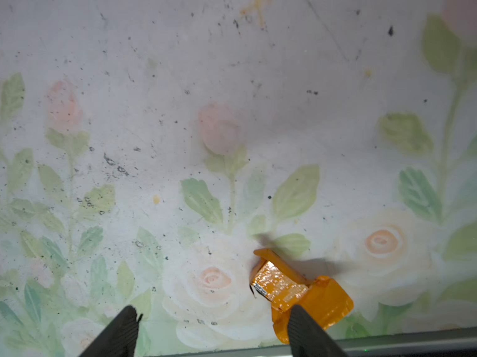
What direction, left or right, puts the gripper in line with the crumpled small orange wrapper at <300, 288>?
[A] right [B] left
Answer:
A
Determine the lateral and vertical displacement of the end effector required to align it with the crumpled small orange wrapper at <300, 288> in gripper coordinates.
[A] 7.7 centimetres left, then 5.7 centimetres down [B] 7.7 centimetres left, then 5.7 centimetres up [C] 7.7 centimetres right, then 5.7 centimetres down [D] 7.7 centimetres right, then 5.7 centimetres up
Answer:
C
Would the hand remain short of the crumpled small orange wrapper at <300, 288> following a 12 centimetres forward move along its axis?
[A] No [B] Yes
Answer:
A
